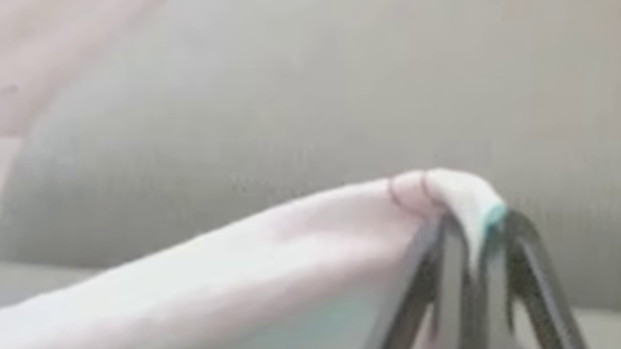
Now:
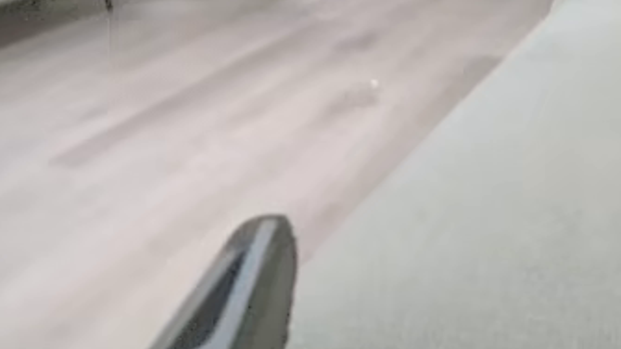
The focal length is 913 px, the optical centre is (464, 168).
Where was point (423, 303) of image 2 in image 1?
[189, 108]
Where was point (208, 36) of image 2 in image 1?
out of view
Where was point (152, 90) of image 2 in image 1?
out of view
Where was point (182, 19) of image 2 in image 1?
out of view
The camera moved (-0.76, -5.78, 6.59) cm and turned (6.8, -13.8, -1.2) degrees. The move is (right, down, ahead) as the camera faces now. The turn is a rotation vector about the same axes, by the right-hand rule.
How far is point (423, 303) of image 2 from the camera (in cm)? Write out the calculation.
Same point in image 1: (189, 108)
Lens distortion: small
Corrected for the turn = (189, 108) rotated by (-6.8, 13.8, 1.2) degrees = (417, 214)
Shift in y = 214 - 303 = -89 px
Pixels from centre = 214 - 168 = 46 px
Depth = (focal length * move down - pixels from centre * move ahead) / shift = (913 * (-5.78) - 46 * 6.59) / (-89) = (-5277.14 - 303.14) / (-89) = -5580.28 / (-89) = 62.7 cm
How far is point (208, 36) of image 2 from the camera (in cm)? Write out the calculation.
Same point in image 1: out of view, so can't triangulate
Estimated depth ~ 279.5 cm
